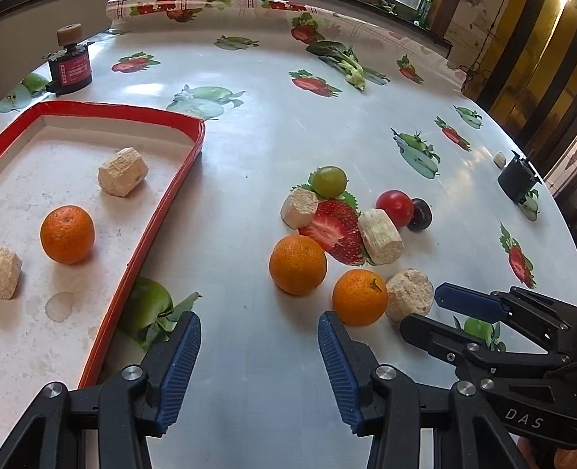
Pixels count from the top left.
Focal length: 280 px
Prompt: Which is at a greater distance from the camera, the spot at pixel (x=421, y=411) or the spot at pixel (x=95, y=277)?
Response: The spot at pixel (x=95, y=277).

Prompt: Okay, the spot at pixel (x=443, y=66) versus the spot at pixel (x=146, y=335): which one's closer to the camera?
Response: The spot at pixel (x=146, y=335).

Prompt: how far is the spot at pixel (x=232, y=371) from the spot at pixel (x=95, y=277) in real life
I need it in inches.
Response: Approx. 3.9 inches.

